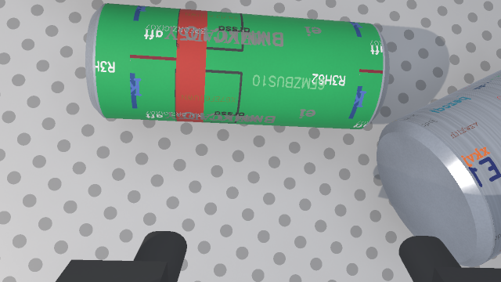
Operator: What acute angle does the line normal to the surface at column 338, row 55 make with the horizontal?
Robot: 90°
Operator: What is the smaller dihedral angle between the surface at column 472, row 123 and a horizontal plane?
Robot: 36°
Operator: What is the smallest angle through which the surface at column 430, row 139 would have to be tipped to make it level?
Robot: 58°
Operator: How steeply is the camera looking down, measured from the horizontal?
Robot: 78°
